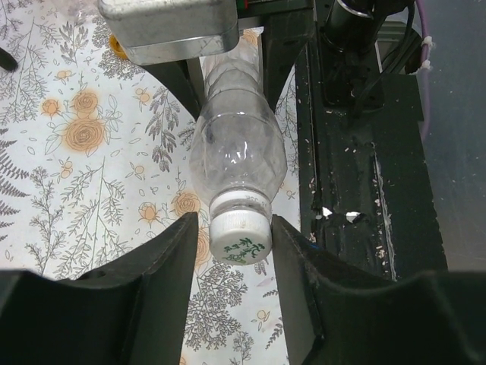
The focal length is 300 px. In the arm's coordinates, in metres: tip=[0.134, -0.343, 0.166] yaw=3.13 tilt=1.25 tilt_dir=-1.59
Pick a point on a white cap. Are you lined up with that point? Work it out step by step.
White cap: at (240, 233)
Going straight down, the gripper lands at: (234, 221)
Offset right in the picture ≈ 0.002 m
Offset up in the picture ≈ -0.010 m
Picture right, in the arm's axes = (cos(yaw), sin(yaw)) = (cos(3.13), sin(3.13)) = (-1.000, 0.012)
Picture up, in the arm's axes = (-sin(yaw), cos(yaw)) = (-0.012, -1.000)
Move = offset right * picture right + offset up * picture up = 0.002 * (-1.000, 0.012) + (-0.010) * (-0.012, -1.000) = (-0.002, 0.010) m
New position = tip + move = (0.134, -0.343) + (-0.002, 0.010) = (0.132, -0.333) m
Length of the move = sqrt((-0.002)^2 + 0.010^2) = 0.010 m
Lined up (within 0.02 m)? 0.010 < 0.02, so yes
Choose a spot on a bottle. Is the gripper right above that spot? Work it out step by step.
Bottle: at (238, 159)
Going straight down, the gripper lands at: (234, 221)
Offset right in the picture ≈ 0.002 m
Offset up in the picture ≈ 0.032 m
Picture right, in the arm's axes = (cos(yaw), sin(yaw)) = (cos(3.13), sin(3.13)) = (-1.000, 0.012)
Picture up, in the arm's axes = (-sin(yaw), cos(yaw)) = (-0.012, -1.000)
Move = offset right * picture right + offset up * picture up = 0.002 * (-1.000, 0.012) + 0.032 * (-0.012, -1.000) = (-0.002, -0.032) m
New position = tip + move = (0.134, -0.343) + (-0.002, -0.032) = (0.132, -0.375) m
Length of the move = sqrt((-0.002)^2 + (-0.032)^2) = 0.032 m
Lined up (within 0.02 m)? 0.032 >= 0.02, so no
